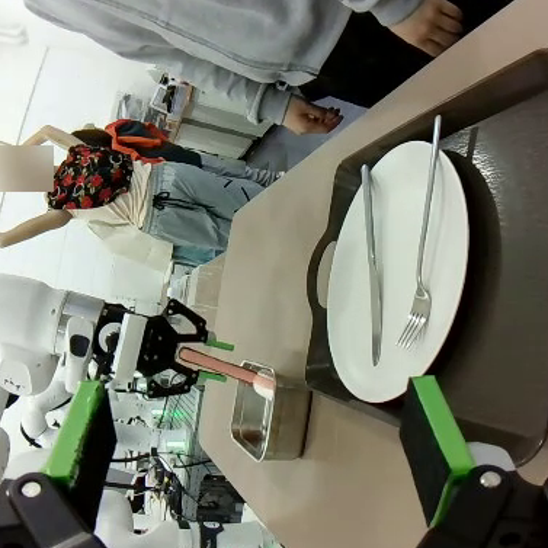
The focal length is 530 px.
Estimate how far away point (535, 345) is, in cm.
32.4
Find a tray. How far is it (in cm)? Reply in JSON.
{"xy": [510, 143], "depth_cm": 38.7}
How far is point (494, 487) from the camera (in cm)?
10.3
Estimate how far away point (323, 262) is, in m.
0.659
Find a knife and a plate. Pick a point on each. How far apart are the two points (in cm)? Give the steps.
Knife: at (365, 172), depth ≈ 57.8 cm
Plate: at (401, 175), depth ≈ 52.1 cm
Difference across the image ≈ 2.9 cm
Depth difference = 57.8 - 52.1 = 5.7 cm
Total distance = √(difference across the image² + depth difference²) = √(2.9² + 5.7²) = 6.4 cm
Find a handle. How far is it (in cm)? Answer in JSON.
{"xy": [436, 131], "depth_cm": 44.1}
